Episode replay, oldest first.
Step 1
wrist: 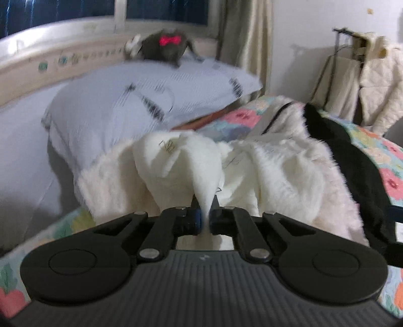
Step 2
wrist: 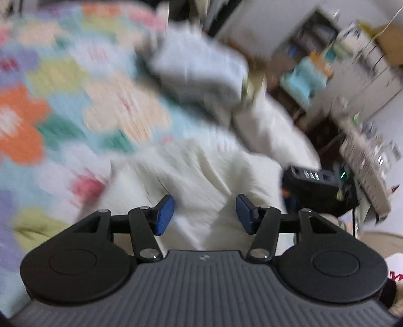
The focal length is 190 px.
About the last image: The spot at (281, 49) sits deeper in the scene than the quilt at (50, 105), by 195.2 cm.
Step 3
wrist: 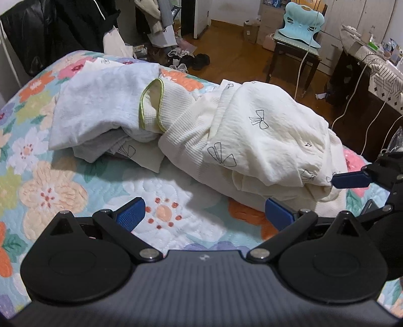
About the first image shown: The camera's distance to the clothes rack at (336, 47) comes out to 89.3 cm.
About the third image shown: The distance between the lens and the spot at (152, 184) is 29.1 cm.
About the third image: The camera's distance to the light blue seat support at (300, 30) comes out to 107.3 cm.
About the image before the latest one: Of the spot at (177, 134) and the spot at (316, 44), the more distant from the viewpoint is the spot at (316, 44).
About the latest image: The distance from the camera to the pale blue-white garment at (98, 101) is 26.1 cm.
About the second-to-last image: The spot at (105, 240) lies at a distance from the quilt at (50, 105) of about 29.5 cm.
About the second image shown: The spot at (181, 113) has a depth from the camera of 38.1 cm.
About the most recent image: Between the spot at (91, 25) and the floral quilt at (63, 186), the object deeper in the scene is the spot at (91, 25).
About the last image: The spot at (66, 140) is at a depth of 25.3 cm.
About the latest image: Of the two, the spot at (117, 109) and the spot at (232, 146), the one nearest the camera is the spot at (232, 146).
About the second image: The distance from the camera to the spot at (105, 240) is 6.4 cm.
